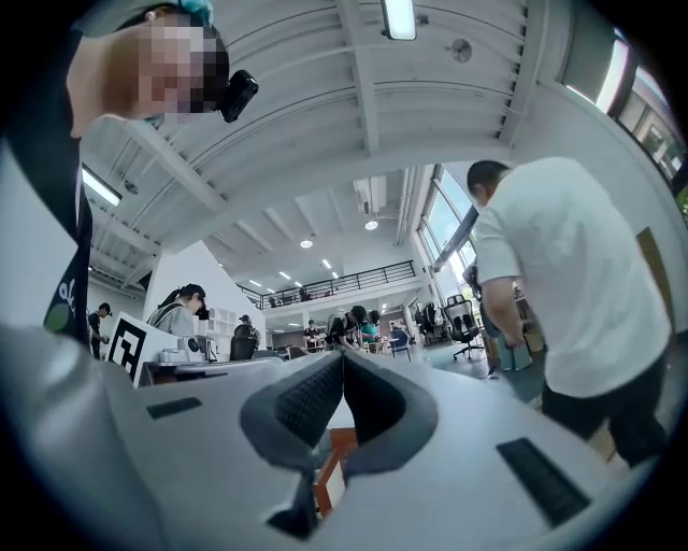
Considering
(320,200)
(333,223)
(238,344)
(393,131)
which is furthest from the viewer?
(333,223)

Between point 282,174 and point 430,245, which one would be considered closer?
point 282,174

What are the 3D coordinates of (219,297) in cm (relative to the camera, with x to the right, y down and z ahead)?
(-306.5, 64.6, 346.0)

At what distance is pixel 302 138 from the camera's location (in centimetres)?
126.6

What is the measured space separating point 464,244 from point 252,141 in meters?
4.439

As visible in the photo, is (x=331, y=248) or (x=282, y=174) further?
(x=331, y=248)

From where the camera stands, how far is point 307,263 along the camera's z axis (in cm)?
681.7

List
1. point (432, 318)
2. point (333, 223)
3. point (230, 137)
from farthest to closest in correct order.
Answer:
point (333, 223), point (432, 318), point (230, 137)

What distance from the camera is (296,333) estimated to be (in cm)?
680.2

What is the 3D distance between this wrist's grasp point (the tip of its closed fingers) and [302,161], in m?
1.876

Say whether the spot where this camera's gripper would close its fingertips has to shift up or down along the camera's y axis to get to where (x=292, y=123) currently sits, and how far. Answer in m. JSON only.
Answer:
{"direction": "up", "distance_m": 1.376}

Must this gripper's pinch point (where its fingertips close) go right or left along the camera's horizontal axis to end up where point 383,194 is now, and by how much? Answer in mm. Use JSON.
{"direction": "right", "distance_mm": 1353}

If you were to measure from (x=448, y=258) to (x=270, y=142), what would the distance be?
4.915 meters

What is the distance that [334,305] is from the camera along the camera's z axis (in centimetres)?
622.6

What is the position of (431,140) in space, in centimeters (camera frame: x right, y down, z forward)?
(94.3, -139.5, 131.9)

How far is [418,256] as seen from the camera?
578.2 centimetres

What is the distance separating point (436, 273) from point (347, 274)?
3.279 m

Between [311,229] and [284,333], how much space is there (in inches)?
189.85

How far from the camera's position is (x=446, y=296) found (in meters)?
4.057

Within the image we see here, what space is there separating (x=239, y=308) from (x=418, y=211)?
641.7cm

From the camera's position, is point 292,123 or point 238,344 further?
point 238,344

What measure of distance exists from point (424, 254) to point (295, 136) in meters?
5.578

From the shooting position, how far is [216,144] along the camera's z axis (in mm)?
1067

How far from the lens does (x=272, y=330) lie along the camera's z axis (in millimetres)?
6962

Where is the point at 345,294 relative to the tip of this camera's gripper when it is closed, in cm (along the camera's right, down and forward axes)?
(11.2, 82.5, 613.0)

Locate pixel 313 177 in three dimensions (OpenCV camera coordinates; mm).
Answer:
(-291, -933, 1458)

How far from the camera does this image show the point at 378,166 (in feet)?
4.711
